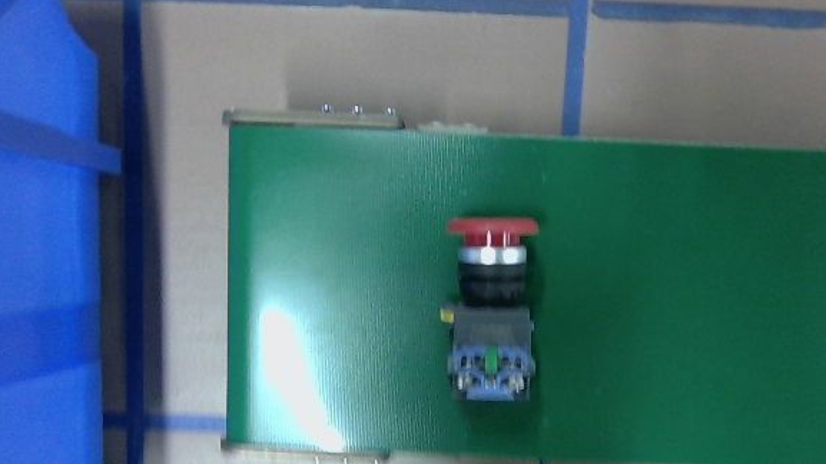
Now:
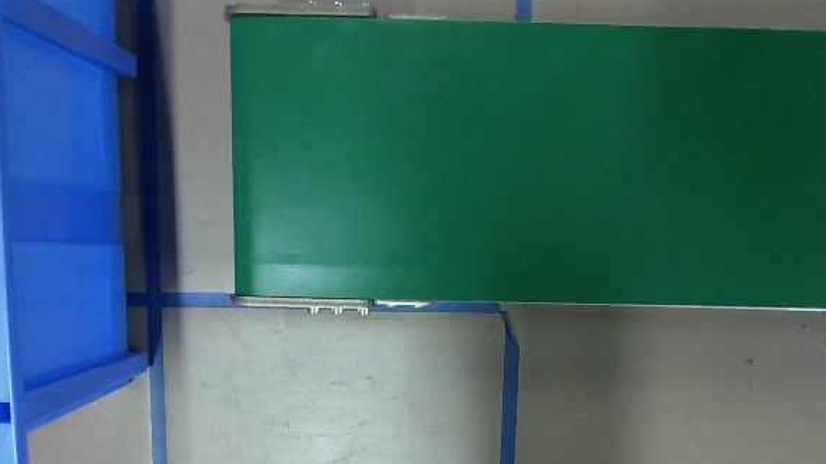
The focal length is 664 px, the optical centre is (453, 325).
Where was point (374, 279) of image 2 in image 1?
[390, 430]
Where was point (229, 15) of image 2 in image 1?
[228, 121]
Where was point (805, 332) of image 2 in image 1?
out of view
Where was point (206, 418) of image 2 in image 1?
out of view
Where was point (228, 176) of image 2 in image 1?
[224, 285]
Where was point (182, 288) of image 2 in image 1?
[168, 409]
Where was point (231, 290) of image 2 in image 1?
[224, 412]
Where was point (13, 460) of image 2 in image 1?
out of view
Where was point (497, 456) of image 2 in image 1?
out of view
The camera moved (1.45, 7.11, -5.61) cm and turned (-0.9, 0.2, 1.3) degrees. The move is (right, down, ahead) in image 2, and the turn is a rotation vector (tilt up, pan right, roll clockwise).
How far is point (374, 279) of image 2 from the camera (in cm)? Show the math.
Match in image 1: (390, 430)
Lens distortion: small
Corrected for the turn = (390, 430) rotated by (0.9, -0.2, -1.3) degrees = (390, 421)
Parallax in y = 421 - 279 = 142 px
Pixels from centre = 421 - 325 = 96 px
Depth = (focal length * move down - pixels from centre * move ahead) / parallax = (664 * 7.11 - 96 * (-5.61)) / 142 = (4721.04 - (-538.56)) / 142 = 5259.6 / 142 = 37.0 cm
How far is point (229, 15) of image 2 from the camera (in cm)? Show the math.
Match in image 1: (228, 121)
Lens distortion: small
Corrected for the turn = (228, 121) rotated by (0.9, -0.2, -1.3) degrees = (220, 115)
Parallax in y = 115 - 15 = 100 px
Pixels from centre = 115 - 325 = -210 px
Depth = (focal length * move down - pixels from centre * move ahead) / parallax = (664 * 7.11 - (-210) * (-5.61)) / 100 = (4721.04 - 1178.1) / 100 = 3542.94 / 100 = 35.4 cm
